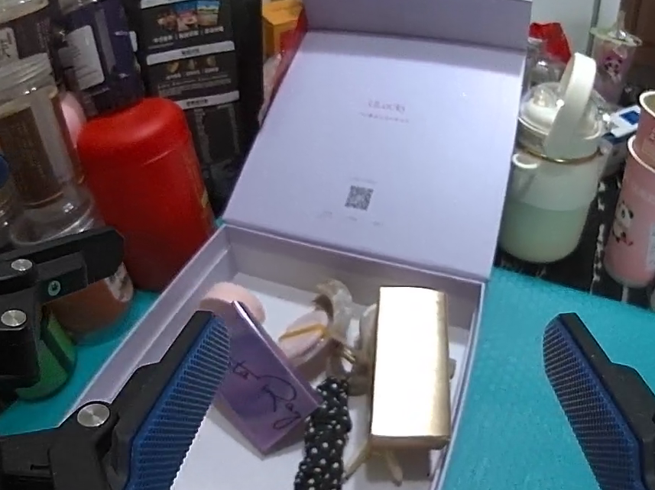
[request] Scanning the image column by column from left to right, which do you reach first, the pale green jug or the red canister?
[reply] The red canister
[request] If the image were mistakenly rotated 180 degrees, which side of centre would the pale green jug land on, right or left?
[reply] Left
